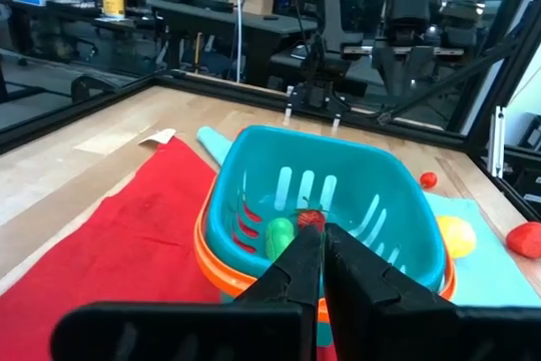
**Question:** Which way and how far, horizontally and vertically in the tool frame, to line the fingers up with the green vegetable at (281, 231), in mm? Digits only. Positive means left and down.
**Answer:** [12, 87]

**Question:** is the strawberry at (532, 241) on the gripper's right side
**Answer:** yes

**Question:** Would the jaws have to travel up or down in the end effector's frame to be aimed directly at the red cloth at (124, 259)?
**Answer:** down

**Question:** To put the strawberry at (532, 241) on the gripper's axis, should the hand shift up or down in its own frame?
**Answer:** down

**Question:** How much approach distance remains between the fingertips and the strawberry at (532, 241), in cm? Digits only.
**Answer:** 23.9

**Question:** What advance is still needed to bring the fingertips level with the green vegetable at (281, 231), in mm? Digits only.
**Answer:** 169

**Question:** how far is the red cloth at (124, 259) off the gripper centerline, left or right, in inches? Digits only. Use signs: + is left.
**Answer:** 5.6

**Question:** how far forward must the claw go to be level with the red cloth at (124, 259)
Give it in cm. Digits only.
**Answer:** 13.6

